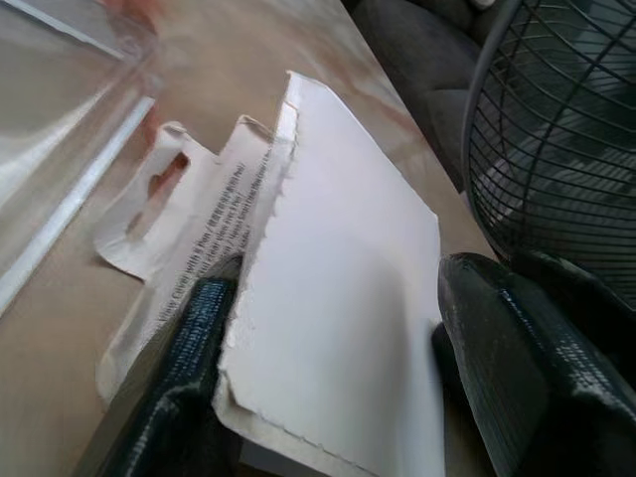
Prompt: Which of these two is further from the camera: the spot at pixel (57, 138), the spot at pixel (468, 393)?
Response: The spot at pixel (57, 138)

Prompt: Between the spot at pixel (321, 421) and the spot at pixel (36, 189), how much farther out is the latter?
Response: Approximately 3.4 cm

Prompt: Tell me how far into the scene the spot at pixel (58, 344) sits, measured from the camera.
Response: Approximately 8.6 cm

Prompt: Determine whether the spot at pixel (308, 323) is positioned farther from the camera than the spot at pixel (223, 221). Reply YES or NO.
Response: NO

